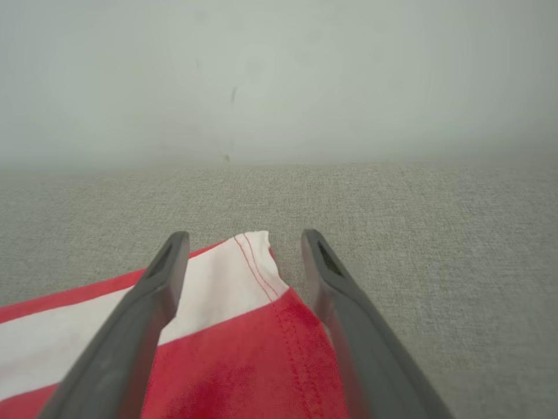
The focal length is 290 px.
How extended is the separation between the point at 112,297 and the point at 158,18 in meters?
0.279

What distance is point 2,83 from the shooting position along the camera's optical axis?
345 mm

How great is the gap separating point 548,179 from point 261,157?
0.291 m

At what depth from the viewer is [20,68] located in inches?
12.97

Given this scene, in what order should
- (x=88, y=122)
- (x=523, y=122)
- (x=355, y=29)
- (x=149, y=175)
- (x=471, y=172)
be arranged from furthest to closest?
(x=88, y=122) > (x=523, y=122) > (x=355, y=29) > (x=149, y=175) > (x=471, y=172)

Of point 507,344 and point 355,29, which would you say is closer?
point 507,344

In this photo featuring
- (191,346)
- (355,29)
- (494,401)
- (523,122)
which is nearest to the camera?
(494,401)

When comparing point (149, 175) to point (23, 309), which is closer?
point (23, 309)

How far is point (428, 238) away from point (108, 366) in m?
0.151

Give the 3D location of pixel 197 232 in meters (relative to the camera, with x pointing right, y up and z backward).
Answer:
(-0.052, -0.014, -0.176)

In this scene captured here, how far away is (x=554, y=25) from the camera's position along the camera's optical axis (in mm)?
267

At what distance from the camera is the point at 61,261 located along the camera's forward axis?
17.2 cm

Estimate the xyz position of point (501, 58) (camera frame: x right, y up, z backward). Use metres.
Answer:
(0.212, 0.144, -0.291)

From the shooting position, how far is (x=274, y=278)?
0.492 feet

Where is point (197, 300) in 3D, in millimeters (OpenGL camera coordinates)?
(-43, -48, -145)

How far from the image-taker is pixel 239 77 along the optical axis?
325 millimetres

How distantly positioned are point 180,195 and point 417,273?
6.33 inches

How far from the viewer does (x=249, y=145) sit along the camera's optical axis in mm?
384

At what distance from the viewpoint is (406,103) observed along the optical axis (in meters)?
0.330

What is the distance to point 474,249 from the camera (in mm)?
144

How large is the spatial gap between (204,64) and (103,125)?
0.177 m

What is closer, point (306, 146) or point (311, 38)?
point (311, 38)

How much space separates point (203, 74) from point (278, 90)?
87mm
